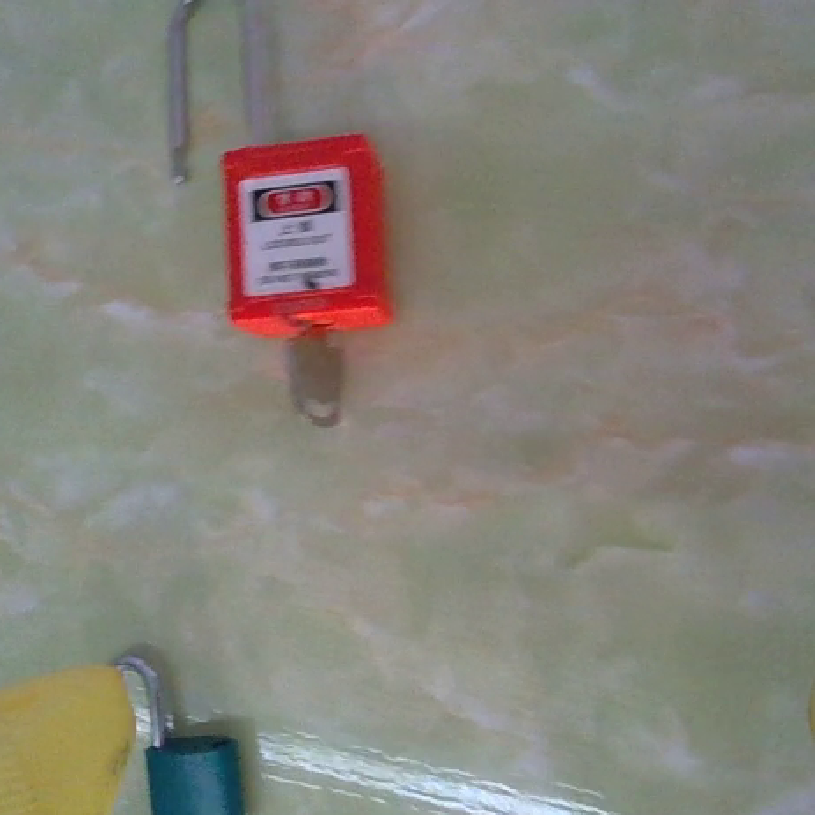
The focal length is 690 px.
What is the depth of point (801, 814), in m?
0.171
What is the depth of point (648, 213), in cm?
18.1
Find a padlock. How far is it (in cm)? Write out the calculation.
Location: (196, 792)
Endpoints: (146, 755), (227, 737)
Apparent span = sqrt((227 - 146)**2 + (755 - 737)**2) = 83 px
Real span ~ 2.1 cm
Distance from the camera = focal length * real span / apparent span = 690 * 2.1 / 83 = 17.5 cm
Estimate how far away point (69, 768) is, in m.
0.077
